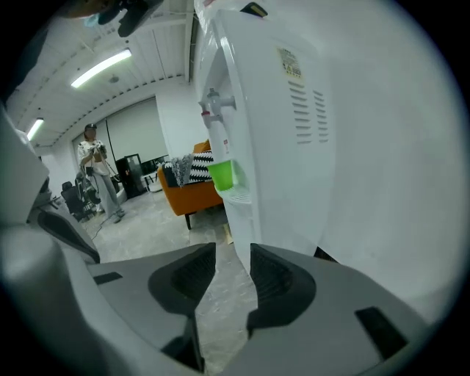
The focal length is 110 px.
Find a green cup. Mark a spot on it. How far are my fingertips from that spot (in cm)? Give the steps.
Where the fingertips would meet: at (225, 241), depth ≈ 10.7 cm
Green cup: at (221, 171), depth ≈ 26.6 cm
Forward = object depth - fingertip depth = 26.6 - 10.7 = 15.9 cm
Right of the fingertips ≈ -1.9 cm
Down from the fingertips ≈ -9.7 cm
Distance = √(forward² + right² + down²) = √(15.9² + (-1.9)² + (-9.7)²) = 18.7 cm
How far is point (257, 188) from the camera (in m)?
0.166
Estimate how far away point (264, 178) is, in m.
0.166
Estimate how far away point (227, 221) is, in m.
0.901
